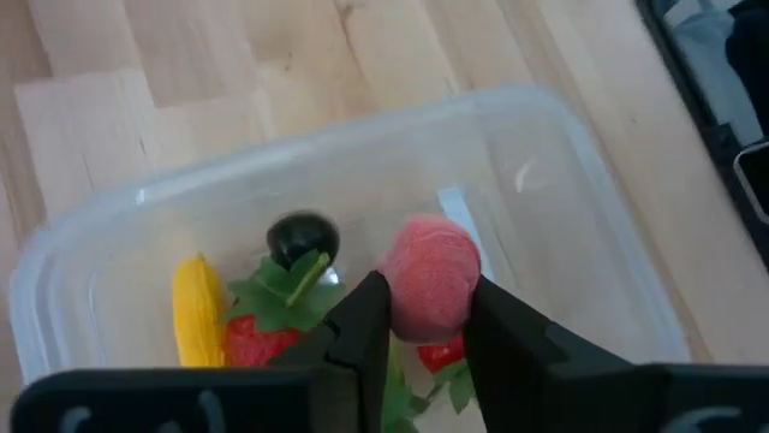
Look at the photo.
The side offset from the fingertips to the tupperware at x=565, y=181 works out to 0.079 m to the right.
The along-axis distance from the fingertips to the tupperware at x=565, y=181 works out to 0.094 m.
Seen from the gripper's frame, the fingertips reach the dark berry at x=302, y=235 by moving 0.040 m to the left, 0.004 m up and 0.031 m forward.
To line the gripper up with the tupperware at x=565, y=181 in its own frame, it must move 0.007 m up.
